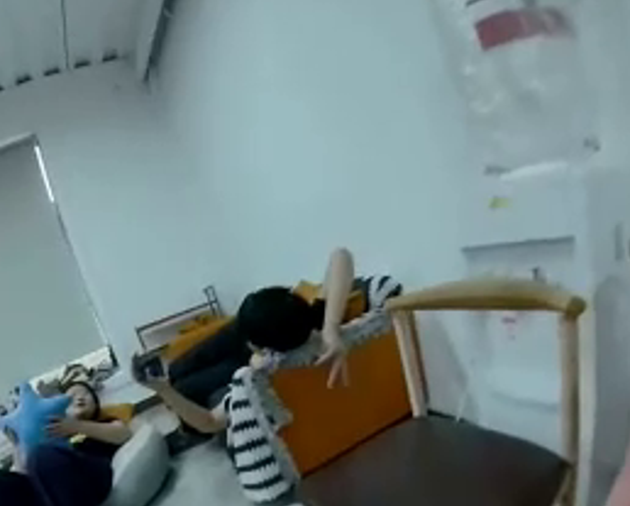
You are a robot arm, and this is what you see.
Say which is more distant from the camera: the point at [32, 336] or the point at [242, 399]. The point at [32, 336]
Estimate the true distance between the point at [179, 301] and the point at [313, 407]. Around 2.30 meters
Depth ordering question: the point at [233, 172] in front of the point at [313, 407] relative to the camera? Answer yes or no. No
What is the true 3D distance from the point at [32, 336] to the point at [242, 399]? Around 2.67 meters
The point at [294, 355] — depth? Around 1.04 meters
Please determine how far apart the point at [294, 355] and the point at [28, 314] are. Around 2.79 meters
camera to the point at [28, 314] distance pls Around 2.62 meters
